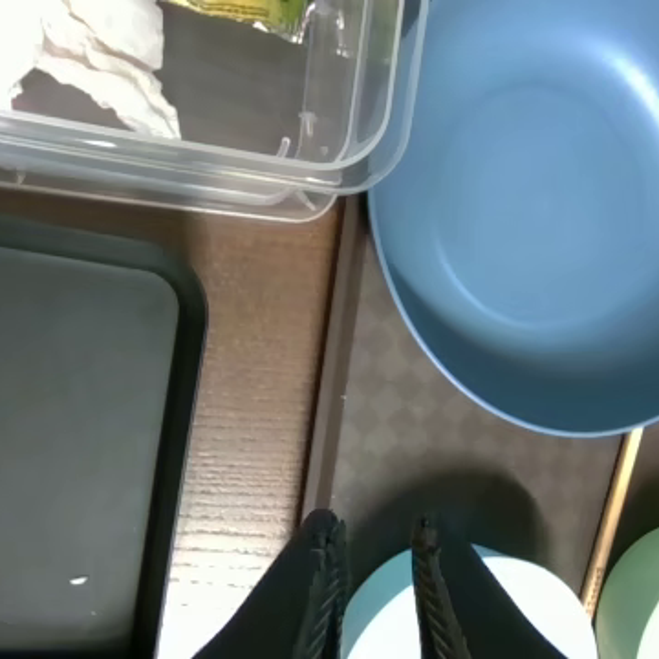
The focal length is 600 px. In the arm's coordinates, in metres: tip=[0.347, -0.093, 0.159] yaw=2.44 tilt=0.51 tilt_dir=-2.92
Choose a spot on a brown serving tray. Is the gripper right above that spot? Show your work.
Brown serving tray: pixel (414, 451)
Going straight down, the gripper lands at: (244, 390)
Offset right in the image ≈ 0.078 m
Offset up in the image ≈ -0.031 m
Image right, in the arm's axes = (cos(yaw), sin(yaw)) = (cos(2.44), sin(2.44)) = (-0.764, 0.645)
Image up, in the arm's axes = (-sin(yaw), cos(yaw)) = (-0.645, -0.764)
Move = offset right · image right + offset up · image up = 0.078 · (-0.764, 0.645) + (-0.031) · (-0.645, -0.764) = (-0.040, 0.074) m
Target = tip + move = (0.347, -0.093) + (-0.040, 0.074) = (0.307, -0.019) m
Length of the move = √((-0.040)² + 0.074²) = 0.084 m
Lined up (within 0.02 m)? 0.084 ≥ 0.02, so no
